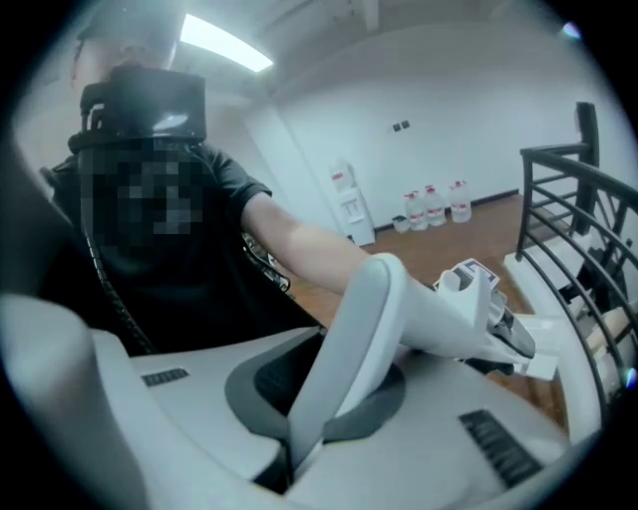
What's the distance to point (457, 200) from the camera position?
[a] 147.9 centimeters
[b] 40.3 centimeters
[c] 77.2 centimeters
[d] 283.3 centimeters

a

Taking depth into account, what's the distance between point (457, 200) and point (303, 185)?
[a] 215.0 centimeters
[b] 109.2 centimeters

a

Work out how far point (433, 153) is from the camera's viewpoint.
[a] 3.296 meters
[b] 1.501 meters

b

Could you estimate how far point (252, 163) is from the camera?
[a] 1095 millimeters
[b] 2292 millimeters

b

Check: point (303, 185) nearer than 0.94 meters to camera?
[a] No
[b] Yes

a

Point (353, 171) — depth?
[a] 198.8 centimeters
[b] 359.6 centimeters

a

